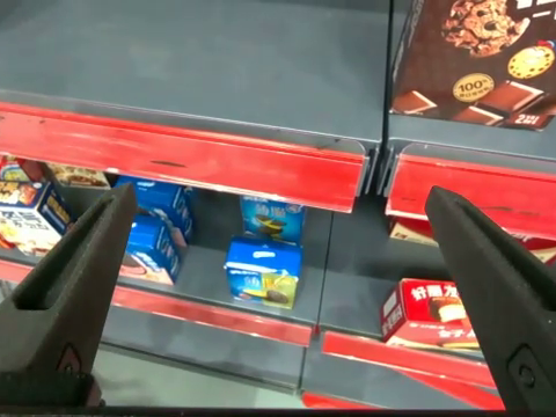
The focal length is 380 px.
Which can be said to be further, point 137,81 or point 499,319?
point 137,81

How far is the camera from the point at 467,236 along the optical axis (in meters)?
0.108

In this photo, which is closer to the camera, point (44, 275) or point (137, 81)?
point (44, 275)

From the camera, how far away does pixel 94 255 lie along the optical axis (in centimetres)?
9.0

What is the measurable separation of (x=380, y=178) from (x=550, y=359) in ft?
0.663

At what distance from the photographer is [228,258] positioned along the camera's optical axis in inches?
20.36

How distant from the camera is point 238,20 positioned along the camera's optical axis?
0.312 metres

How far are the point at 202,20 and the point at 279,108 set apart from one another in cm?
11.8

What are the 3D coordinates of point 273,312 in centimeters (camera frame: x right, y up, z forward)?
(-0.8, -16.6, 60.9)

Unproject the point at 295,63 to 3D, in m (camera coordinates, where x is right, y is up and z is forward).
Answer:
(0.013, 0.110, 0.288)

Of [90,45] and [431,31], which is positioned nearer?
[431,31]

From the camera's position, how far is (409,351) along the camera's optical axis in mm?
594

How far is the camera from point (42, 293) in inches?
3.14

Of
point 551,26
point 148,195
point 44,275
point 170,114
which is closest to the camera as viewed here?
point 44,275

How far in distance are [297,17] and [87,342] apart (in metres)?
0.305

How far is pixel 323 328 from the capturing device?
61.0cm

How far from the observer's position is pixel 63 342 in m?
0.074

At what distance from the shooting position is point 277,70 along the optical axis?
28.3 cm

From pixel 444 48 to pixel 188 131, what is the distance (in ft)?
0.536

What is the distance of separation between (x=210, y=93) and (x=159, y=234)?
0.323m

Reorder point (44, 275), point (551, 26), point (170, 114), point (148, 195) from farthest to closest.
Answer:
point (148, 195) → point (170, 114) → point (551, 26) → point (44, 275)

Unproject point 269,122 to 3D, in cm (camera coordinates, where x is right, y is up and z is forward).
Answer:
(-0.6, 5.8, 25.6)

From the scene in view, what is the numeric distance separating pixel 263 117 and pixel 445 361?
1.712 feet
